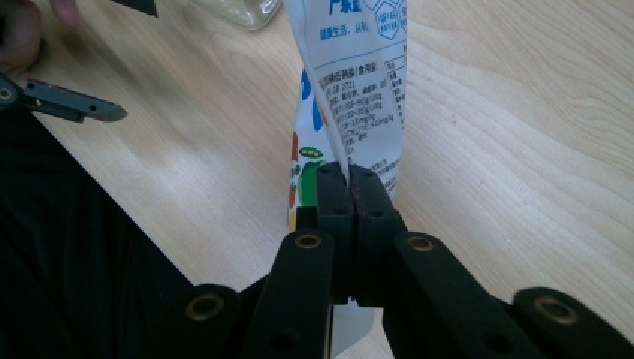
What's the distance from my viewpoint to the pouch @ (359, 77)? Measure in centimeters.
10.3 cm
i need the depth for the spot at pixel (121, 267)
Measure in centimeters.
26.2 cm
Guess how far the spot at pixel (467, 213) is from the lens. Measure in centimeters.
22.9 cm
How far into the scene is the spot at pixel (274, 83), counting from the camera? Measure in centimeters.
23.8 cm
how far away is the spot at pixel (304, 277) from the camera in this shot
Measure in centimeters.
6.2 cm
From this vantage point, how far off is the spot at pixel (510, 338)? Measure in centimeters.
4.8 cm
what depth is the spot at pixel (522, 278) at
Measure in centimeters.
22.5 cm
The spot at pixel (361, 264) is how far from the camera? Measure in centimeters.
8.2 cm
